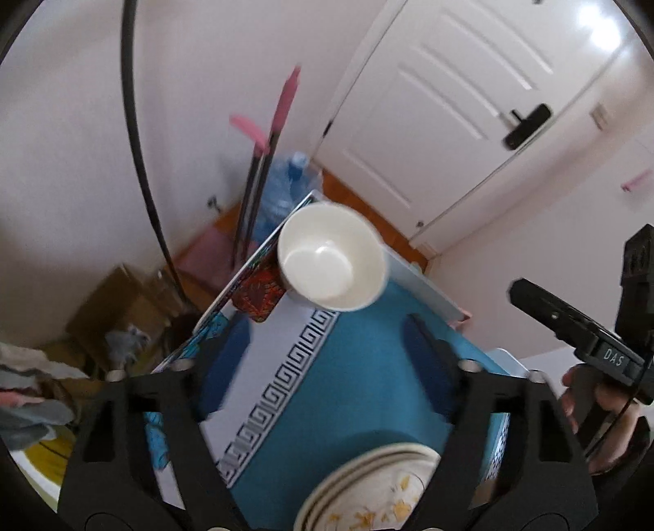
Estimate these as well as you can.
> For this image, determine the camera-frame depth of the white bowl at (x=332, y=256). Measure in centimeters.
30.7
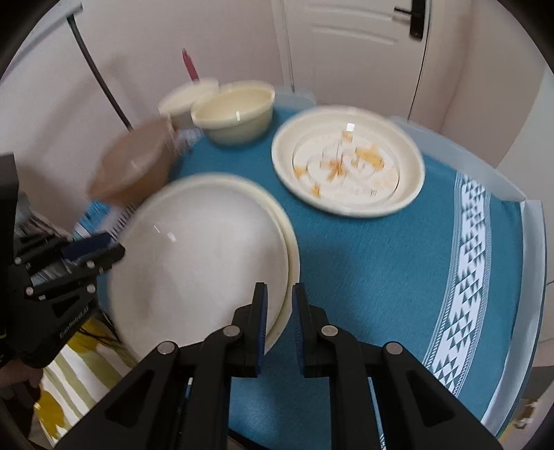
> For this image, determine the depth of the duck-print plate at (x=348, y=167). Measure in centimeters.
22.4
